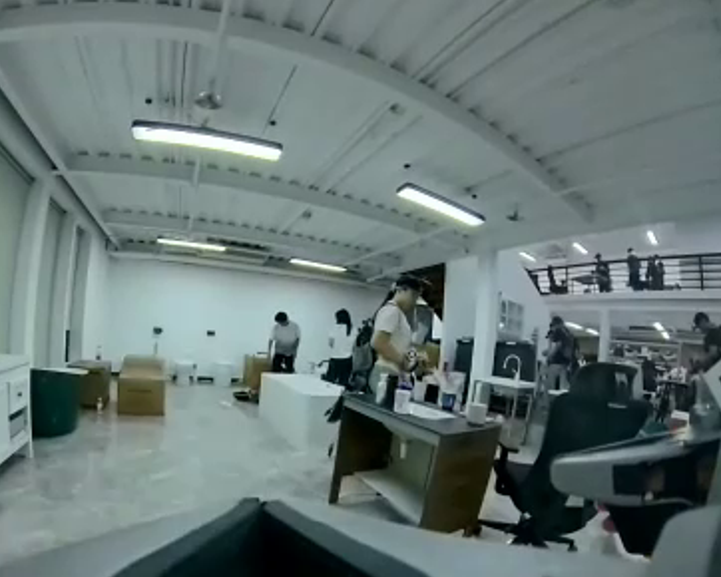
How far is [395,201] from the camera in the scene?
4165mm

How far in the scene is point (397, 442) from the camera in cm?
196.2

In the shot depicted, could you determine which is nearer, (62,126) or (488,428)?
(488,428)

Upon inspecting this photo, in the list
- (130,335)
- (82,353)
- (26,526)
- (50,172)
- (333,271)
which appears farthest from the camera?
(333,271)

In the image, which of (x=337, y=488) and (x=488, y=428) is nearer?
(x=488, y=428)

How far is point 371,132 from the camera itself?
2738 millimetres

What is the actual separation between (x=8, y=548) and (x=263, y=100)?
3.309 meters

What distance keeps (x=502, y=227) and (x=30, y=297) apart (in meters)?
6.031

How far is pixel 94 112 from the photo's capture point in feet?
5.950

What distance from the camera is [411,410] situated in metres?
1.580

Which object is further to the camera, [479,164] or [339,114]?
[479,164]

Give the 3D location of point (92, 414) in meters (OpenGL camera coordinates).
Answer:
(-2.874, -1.316, -2.208)

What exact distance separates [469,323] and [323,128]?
3912mm

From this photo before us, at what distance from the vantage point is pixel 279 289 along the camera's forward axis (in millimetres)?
5101

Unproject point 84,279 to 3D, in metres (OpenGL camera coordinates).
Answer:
(-3.903, 0.332, -3.208)

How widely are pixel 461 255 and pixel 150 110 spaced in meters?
4.710

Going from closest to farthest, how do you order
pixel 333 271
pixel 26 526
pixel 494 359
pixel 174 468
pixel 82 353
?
pixel 26 526 → pixel 174 468 → pixel 82 353 → pixel 494 359 → pixel 333 271

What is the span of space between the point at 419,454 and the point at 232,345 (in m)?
3.822

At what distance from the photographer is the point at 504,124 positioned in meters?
2.523

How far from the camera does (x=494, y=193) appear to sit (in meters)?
3.749

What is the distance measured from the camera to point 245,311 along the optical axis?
480.0 centimetres

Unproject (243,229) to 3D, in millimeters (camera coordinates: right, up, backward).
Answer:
(-1840, 1020, -4713)

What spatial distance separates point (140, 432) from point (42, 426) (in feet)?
3.111
